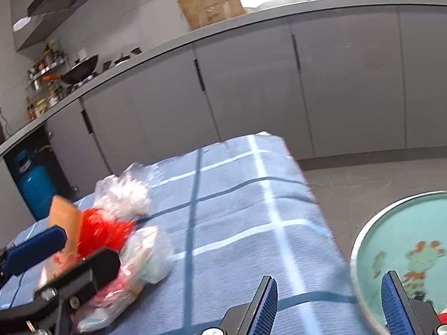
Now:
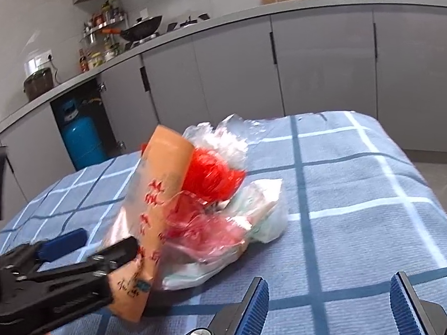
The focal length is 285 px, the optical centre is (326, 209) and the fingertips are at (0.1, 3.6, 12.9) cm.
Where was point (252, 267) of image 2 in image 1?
[146, 306]
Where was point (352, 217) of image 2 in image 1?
[227, 249]
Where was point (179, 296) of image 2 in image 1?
out of view
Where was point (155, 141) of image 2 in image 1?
[53, 211]
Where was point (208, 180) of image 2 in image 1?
[97, 237]
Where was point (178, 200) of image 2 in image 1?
[77, 258]
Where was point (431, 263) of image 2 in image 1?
[287, 291]
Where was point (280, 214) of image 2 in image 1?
[162, 256]
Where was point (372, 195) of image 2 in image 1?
[248, 224]
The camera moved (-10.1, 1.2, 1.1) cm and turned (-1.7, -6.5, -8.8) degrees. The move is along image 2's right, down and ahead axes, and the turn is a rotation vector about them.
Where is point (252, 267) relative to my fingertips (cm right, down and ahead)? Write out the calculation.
Match in image 1: (146, 306)
Lens distortion: too large to triangulate
Estimated depth ~ 24.4 cm
Right of the camera ~ -6.5 cm
Down from the camera ~ 5.2 cm
From the fingertips = (right, down, depth) - fingertips = (-6.5, 5.2, 24.4) - (0.1, 3.6, 12.9) = (-6.6, 1.6, 11.5) cm
Would closing now pinch that exact spot? no
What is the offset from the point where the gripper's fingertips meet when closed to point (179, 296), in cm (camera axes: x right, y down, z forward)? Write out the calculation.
Match in image 1: out of view, so can't triangulate
Estimated depth ~ 21.9 cm
Right of the camera ~ -13.0 cm
Down from the camera ~ 7.7 cm
From the fingertips = (right, down, depth) - fingertips = (-13.0, 7.7, 21.9) - (0.1, 3.6, 12.9) = (-13.1, 4.1, 9.0) cm
Would closing now pinch that exact spot? no
